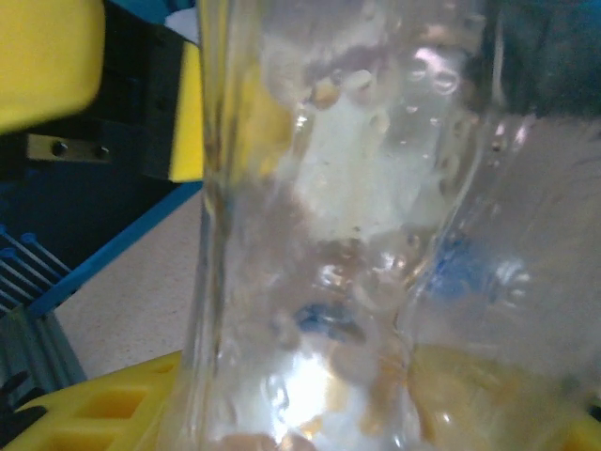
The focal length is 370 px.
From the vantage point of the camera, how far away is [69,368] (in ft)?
1.653

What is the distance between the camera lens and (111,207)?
67.8cm

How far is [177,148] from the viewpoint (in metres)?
0.159

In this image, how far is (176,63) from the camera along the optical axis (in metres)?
0.153

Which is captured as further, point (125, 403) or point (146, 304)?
point (146, 304)

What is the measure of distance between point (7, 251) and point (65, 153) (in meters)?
0.593

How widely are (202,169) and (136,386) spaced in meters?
0.100

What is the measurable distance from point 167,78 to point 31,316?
0.644 m

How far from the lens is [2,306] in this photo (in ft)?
2.011

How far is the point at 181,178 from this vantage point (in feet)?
0.525

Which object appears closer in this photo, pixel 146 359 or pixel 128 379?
pixel 128 379

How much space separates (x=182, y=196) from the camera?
72.9cm

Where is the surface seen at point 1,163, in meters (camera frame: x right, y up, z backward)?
(-0.094, 0.021, -0.114)

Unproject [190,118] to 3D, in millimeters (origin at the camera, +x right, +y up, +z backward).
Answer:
(-47, 47, -155)

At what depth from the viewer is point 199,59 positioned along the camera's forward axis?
14.9 cm

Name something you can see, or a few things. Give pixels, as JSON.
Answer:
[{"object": "clear plastic bottle", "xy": [319, 235]}]

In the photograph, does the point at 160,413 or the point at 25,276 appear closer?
the point at 160,413

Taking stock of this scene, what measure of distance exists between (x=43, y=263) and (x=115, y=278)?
14.4cm
